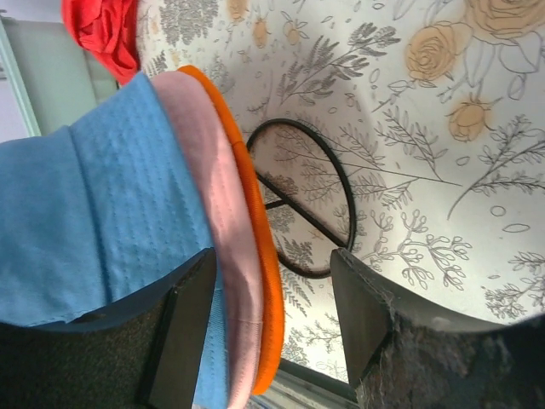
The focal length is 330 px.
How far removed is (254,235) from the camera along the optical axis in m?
0.154

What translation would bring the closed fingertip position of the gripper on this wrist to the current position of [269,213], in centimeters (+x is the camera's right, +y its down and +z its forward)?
(-0.5, -1.4, 18.4)

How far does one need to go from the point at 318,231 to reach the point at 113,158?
0.173 meters

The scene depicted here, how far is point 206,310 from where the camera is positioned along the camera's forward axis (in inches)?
4.99

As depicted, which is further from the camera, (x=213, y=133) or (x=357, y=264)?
(x=213, y=133)

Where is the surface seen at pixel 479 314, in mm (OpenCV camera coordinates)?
(119, 62, 193)

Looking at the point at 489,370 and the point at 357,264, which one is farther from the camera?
the point at 357,264

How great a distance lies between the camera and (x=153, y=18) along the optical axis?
39.7 cm

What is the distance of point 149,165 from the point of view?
0.155m

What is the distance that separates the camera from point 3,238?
141 mm

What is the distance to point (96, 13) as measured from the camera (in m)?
0.440

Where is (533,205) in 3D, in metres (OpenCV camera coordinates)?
(0.121, -0.001, 0.155)

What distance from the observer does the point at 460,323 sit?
6.4 centimetres

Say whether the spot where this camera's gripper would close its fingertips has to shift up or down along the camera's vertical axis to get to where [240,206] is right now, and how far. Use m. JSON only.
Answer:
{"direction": "up", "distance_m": 0.019}

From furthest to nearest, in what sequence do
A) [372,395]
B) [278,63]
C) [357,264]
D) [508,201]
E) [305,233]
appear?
1. [305,233]
2. [278,63]
3. [508,201]
4. [357,264]
5. [372,395]

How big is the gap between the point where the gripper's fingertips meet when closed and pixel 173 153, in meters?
0.063

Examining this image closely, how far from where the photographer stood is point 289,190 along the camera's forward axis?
296 millimetres

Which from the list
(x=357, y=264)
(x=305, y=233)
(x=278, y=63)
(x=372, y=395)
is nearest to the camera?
(x=372, y=395)

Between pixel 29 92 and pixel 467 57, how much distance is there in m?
0.566

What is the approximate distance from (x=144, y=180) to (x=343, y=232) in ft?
0.515

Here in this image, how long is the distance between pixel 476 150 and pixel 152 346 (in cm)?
17.0

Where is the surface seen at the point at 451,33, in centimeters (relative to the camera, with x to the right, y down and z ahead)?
(8.5, -8.4, 15.9)

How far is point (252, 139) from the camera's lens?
309 millimetres

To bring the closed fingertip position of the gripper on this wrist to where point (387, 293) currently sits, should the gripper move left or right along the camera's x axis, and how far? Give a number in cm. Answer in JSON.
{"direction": "right", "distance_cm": 3.1}

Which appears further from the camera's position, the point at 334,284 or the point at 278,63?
the point at 278,63

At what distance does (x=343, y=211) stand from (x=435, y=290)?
0.269ft

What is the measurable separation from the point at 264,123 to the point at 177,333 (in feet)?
0.743
